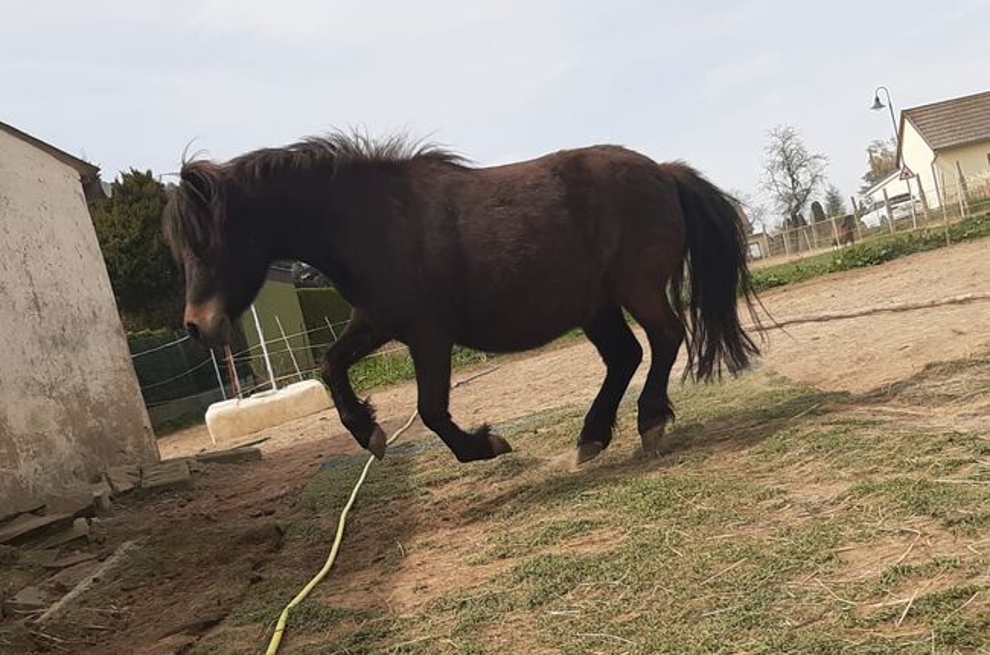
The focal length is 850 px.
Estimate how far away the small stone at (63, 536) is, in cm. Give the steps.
Opposite edges: (42, 548), (87, 519)
Actual span ≈ 37.7 cm
Span in pixels = √((87 − 42)² + (548 − 519)²) = 54 px
Depth = focal length × actual span ÷ span in pixels = 850 × 37.7 ÷ 54 = 593.4 cm
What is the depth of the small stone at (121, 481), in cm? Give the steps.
Opposite edges: (105, 477), (141, 477)
Actual span ≈ 34.0 cm
Span in pixels = 141 − 105 = 36 px
Depth = focal length × actual span ÷ span in pixels = 850 × 34.0 ÷ 36 = 802.8 cm
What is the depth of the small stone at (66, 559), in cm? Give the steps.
Opposite edges: (46, 567), (94, 553)
Actual span ≈ 31.1 cm
Span in pixels = √((94 − 46)² + (567 − 553)²) = 50 px
Depth = focal length × actual span ÷ span in pixels = 850 × 31.1 ÷ 50 = 528.7 cm
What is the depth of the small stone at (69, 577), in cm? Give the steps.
Opposite edges: (51, 589), (97, 562)
Actual span ≈ 30.6 cm
Span in pixels = √((97 − 51)² + (589 − 562)²) = 53 px
Depth = focal length × actual span ÷ span in pixels = 850 × 30.6 ÷ 53 = 490.8 cm
